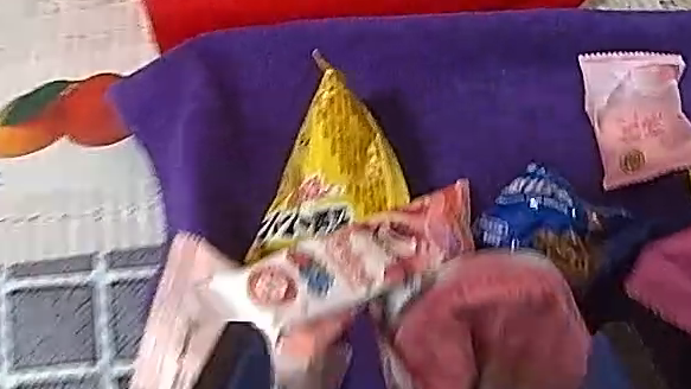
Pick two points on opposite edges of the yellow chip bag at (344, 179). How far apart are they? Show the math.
Actual size ~ 4.5 cm
Edges: (287, 160), (408, 202)
Size in the image = sqrt((408 - 287)**2 + (202 - 160)**2) = 128 px
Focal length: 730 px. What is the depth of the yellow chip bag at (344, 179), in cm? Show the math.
Distance from the camera = focal length * actual size / size in the image = 730 * 4.5 / 128 = 25.7 cm
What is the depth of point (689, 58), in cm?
34.7
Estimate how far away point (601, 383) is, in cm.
10.8
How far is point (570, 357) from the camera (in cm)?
21.3
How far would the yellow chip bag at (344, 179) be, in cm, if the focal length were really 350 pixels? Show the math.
Distance from the camera = focal length * actual size / size in the image = 350 * 4.5 / 128 = 12.3 cm
